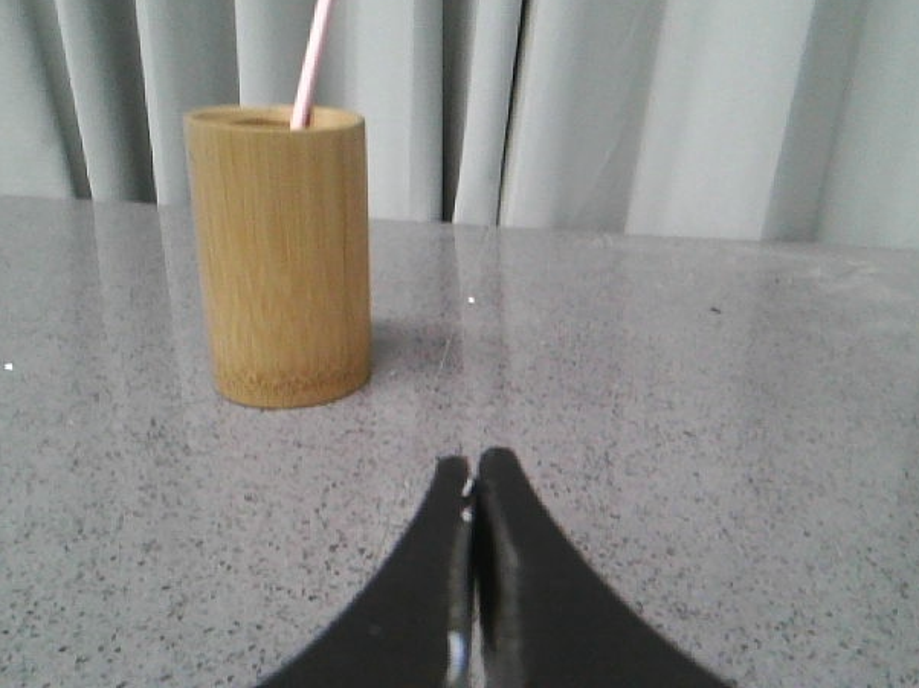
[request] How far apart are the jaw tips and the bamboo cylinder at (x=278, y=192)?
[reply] It measures 22.6 centimetres.
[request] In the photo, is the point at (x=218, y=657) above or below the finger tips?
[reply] The point at (x=218, y=657) appears below the finger tips in the photo.
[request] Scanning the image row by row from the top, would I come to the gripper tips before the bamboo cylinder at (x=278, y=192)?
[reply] No.
